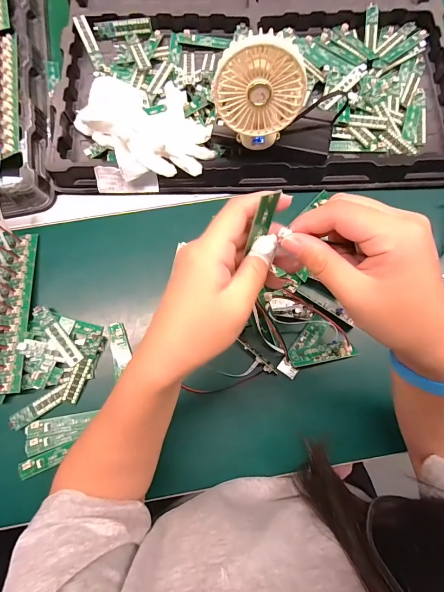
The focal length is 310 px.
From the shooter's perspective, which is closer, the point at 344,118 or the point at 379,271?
the point at 379,271

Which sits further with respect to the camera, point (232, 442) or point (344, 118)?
point (344, 118)

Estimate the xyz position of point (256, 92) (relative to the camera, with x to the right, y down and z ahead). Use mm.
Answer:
(34, -198, 300)

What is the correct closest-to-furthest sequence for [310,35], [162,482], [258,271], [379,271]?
[379,271] < [258,271] < [162,482] < [310,35]

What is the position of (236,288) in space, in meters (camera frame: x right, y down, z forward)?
(0.009, -0.005, 0.185)

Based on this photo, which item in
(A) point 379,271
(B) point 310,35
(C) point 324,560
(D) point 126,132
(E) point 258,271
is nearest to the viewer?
(A) point 379,271

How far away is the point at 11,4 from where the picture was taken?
450mm

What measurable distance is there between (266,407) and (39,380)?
270mm

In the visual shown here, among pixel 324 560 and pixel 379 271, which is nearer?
pixel 379 271

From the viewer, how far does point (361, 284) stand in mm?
171

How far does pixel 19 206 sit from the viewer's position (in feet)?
1.312

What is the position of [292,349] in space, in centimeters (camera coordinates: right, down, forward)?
(8.5, 6.4, 36.8)

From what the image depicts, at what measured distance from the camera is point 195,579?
21.1 centimetres

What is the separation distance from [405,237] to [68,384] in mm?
362

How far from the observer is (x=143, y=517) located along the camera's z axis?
261mm

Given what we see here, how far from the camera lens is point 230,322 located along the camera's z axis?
7.35 inches

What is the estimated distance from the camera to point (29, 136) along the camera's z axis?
15.80 inches

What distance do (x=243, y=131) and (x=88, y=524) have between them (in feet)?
1.268

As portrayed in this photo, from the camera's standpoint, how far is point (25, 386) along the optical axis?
13.82 inches

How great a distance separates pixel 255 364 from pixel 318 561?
177 millimetres

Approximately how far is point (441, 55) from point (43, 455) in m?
0.737

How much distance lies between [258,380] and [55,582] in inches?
10.25

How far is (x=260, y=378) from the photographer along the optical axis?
1.284 ft
